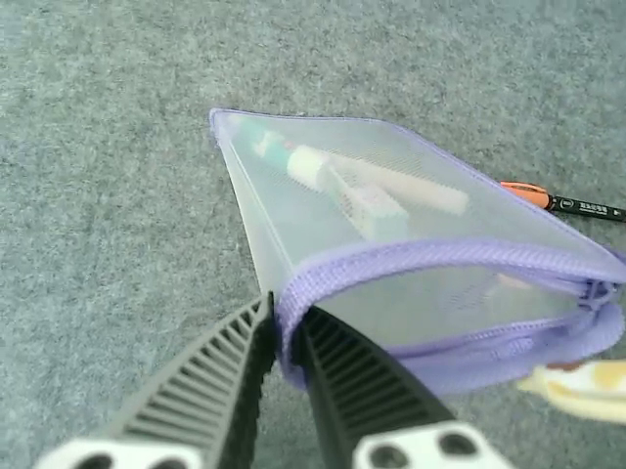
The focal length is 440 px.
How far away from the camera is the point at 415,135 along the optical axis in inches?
12.57

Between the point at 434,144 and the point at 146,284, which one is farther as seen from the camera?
the point at 434,144

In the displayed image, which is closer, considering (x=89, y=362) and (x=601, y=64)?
(x=89, y=362)

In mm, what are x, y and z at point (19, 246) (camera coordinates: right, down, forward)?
(-171, 7, 259)

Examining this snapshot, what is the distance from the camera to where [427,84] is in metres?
0.33

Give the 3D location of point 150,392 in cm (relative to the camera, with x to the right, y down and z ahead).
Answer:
(-3.3, 3.3, 9.2)

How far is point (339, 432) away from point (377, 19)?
32.0 centimetres

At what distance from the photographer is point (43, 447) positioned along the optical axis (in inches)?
9.69

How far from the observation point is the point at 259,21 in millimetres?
311

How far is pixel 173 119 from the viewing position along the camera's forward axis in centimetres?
28.7

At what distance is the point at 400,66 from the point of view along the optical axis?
32.7 cm

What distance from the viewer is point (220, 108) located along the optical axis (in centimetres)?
29.5

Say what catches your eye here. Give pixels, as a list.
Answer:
- pouch (323,244)

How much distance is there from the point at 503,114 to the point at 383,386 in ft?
1.00

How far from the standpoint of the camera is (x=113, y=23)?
290 mm

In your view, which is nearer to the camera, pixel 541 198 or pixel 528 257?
pixel 528 257

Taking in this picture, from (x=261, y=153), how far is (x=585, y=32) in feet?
1.02

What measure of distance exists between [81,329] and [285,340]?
189 millimetres
